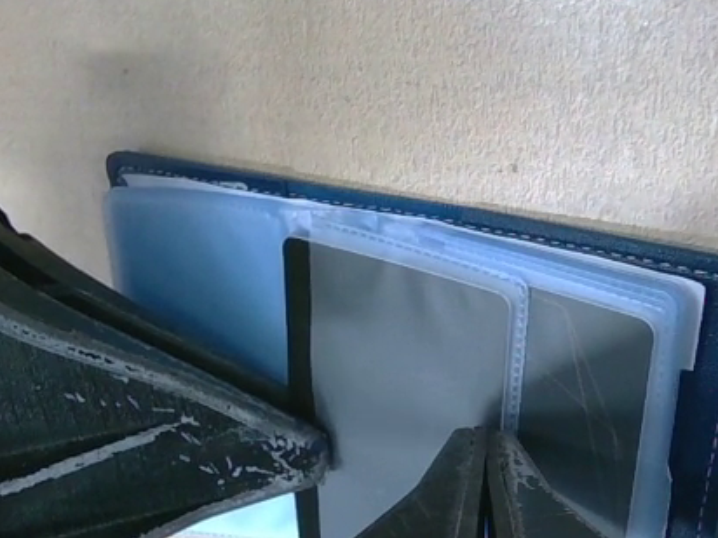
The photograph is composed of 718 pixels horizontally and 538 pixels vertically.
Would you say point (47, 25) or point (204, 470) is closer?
point (204, 470)

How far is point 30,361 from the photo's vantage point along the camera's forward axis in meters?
0.149

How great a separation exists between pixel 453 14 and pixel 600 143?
3.5 cm

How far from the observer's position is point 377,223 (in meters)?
0.157

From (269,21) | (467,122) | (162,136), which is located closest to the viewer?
(467,122)

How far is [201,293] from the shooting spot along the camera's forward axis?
0.636 ft

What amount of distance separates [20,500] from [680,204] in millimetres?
135

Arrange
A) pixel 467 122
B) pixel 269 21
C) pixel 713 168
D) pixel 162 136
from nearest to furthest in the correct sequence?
1. pixel 713 168
2. pixel 467 122
3. pixel 269 21
4. pixel 162 136

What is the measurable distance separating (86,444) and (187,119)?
0.253 feet

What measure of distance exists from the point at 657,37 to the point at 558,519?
7.6cm

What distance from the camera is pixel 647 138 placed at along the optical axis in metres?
0.121

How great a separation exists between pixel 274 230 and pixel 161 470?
5.6cm

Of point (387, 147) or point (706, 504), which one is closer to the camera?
point (706, 504)

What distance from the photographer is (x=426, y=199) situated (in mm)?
153

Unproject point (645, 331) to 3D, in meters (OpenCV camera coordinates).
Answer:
(0.050, 0.011, 0.126)

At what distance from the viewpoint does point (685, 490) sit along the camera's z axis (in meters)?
0.130

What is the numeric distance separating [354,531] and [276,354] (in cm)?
4.8

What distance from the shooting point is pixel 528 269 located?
0.138m

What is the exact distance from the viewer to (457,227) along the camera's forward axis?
0.147 meters

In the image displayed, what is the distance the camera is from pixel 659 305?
0.406 feet

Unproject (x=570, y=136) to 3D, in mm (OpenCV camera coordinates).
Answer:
(37, -23, 129)

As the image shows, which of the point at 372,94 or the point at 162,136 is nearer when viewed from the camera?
the point at 372,94

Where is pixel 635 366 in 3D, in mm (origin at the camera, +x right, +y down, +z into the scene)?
(49, 17, 129)
